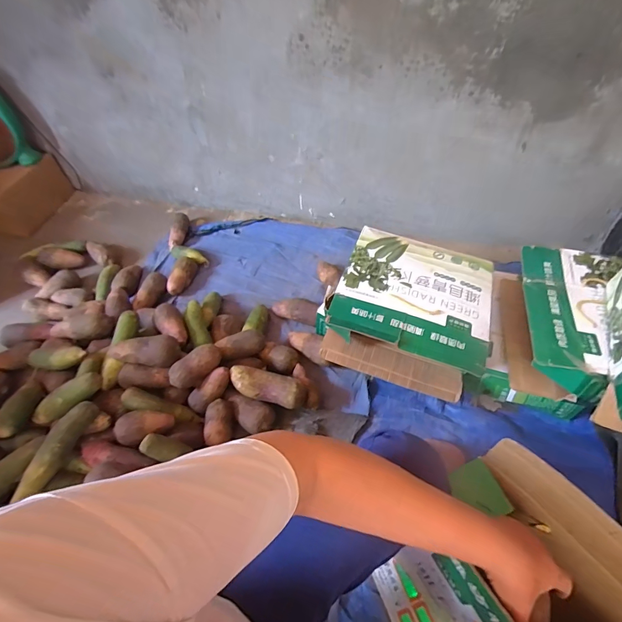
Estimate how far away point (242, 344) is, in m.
0.923
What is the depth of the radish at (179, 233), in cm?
138.3
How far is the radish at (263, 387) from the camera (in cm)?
87.7
